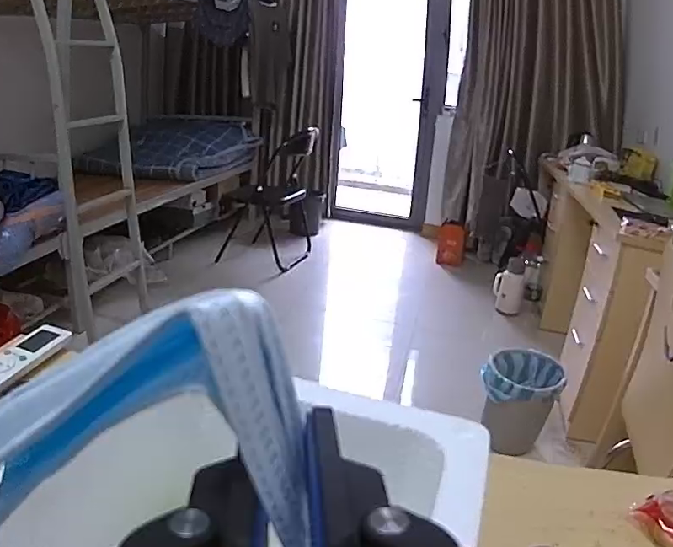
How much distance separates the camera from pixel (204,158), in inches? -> approximately 118.1 in
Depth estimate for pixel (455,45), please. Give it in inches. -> approximately 129.5 in
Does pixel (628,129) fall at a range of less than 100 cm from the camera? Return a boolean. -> false
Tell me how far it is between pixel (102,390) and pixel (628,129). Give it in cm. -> approximately 348.4 cm
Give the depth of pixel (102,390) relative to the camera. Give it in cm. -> approximately 9.1 cm
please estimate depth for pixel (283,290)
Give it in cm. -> approximately 259.5 cm
